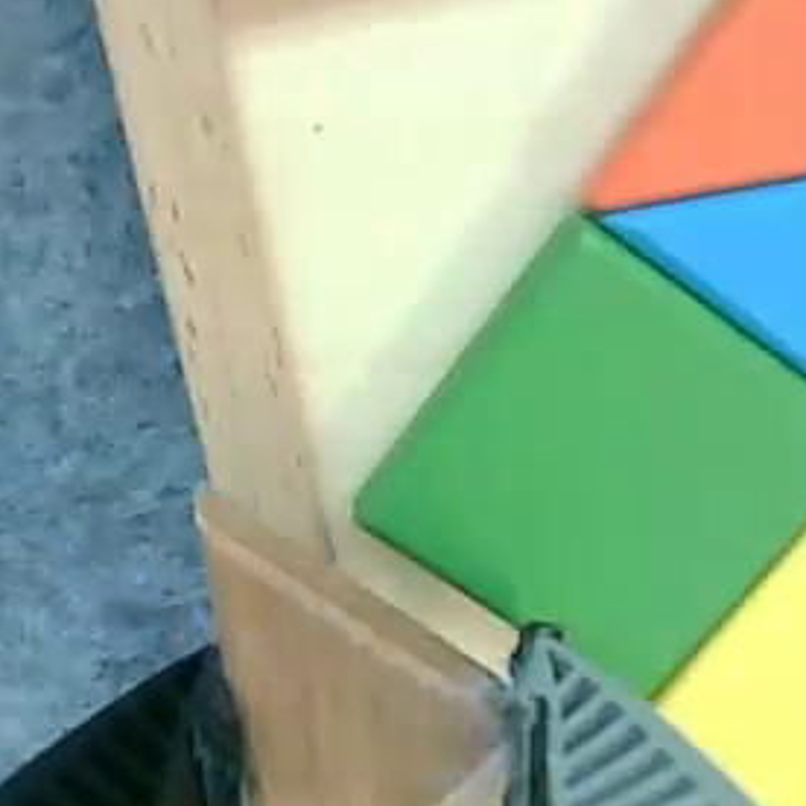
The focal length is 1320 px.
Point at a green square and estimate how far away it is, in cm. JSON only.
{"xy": [611, 459], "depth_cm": 12.1}
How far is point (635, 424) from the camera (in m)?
0.12
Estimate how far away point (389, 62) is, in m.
0.12
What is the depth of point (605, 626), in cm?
12.6
